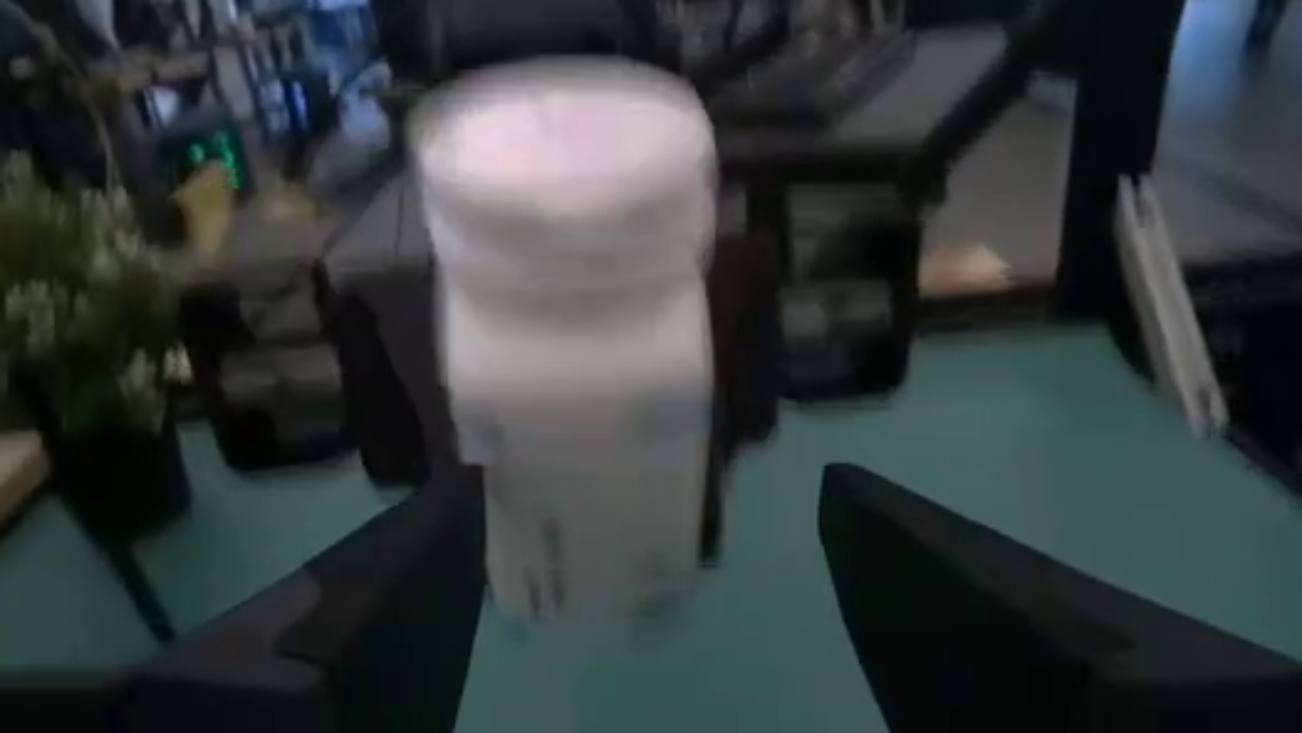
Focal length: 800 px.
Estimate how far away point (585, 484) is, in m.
0.117
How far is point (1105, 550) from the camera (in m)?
0.358
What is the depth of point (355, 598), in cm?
6.9
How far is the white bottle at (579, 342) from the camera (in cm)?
11.2
